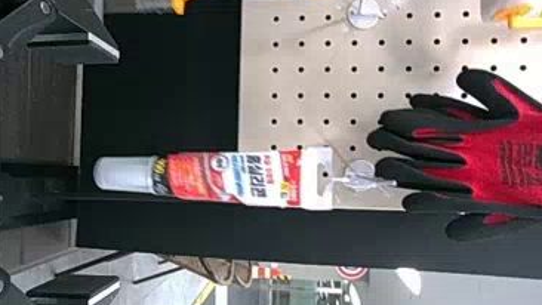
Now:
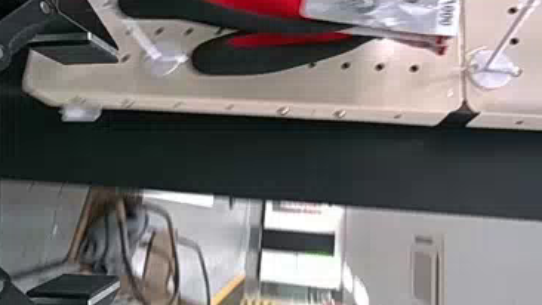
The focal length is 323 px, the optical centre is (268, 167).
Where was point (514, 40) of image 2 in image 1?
out of view
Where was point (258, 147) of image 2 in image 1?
[423, 227]
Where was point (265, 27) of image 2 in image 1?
[516, 212]
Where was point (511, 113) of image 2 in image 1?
out of view
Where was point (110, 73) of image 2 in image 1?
hidden
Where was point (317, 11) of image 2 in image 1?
out of view
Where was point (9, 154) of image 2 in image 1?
[200, 235]
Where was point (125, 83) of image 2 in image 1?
hidden
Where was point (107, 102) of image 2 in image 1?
hidden
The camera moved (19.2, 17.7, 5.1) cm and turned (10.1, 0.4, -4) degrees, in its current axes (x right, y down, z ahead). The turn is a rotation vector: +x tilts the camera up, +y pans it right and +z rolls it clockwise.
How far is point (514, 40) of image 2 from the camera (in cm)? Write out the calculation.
Same point in image 1: out of view, so can't triangulate
Depth ≈ 27.5 cm
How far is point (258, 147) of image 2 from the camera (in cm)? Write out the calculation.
Same point in image 1: (423, 227)
Lens distortion: small
Without the rotation = (423, 227) rotated by (-10.1, -0.4, 4) degrees = (422, 300)
Disparity in x = 422 - 258 = 164 px
Pixels from centre = 422 - 268 = 154 px
Depth = (focal length · move right - pixels from centre · move ahead) / disparity = (323 · 19.2 - 154 · 5.1) / 164 = (6201.6 - 785.4) / 164 = 5416.2 / 164 = 33.0 cm
